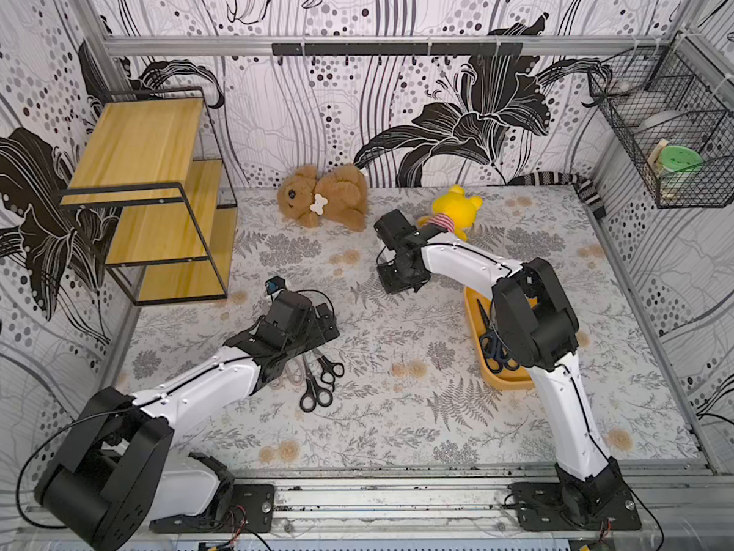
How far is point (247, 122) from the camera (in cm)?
110.3
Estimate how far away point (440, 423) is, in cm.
84.5
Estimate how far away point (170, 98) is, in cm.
104.2
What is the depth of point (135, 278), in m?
1.096
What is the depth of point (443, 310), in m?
1.002
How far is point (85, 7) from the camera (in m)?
0.855
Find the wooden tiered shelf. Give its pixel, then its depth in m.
(158, 159), 0.808 m
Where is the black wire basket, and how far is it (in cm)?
(695, 141), 82.8 cm
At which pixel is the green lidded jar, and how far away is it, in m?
(675, 158), 0.812 m
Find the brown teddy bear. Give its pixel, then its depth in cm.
(340, 199), 108.0 cm
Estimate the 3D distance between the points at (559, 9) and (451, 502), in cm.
95.6
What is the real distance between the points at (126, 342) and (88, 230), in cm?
25.5
